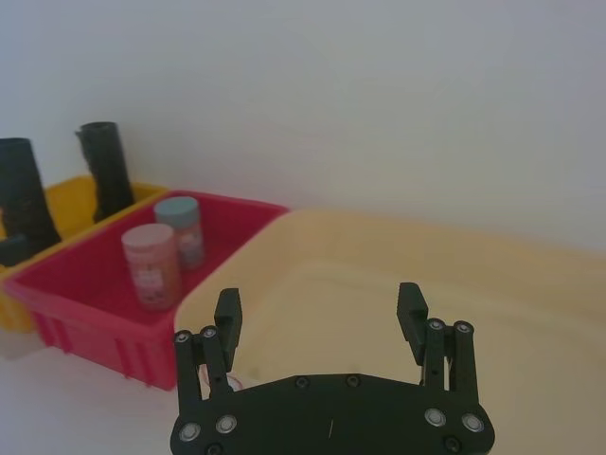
- farther target (the point at (427, 255), the point at (591, 399)): The point at (427, 255).
- the point at (390, 342) distance from the point at (295, 288): 4.9 inches.
- estimated depth of the point at (340, 230): 17.1 inches.
- camera depth of the point at (125, 91): 19.2 inches.
- the point at (275, 108) range from camera: 16.5 inches.
- the point at (390, 342) camera range: 13.7 inches.
- direct distance the point at (125, 91)–the point at (427, 255): 17.1 inches.
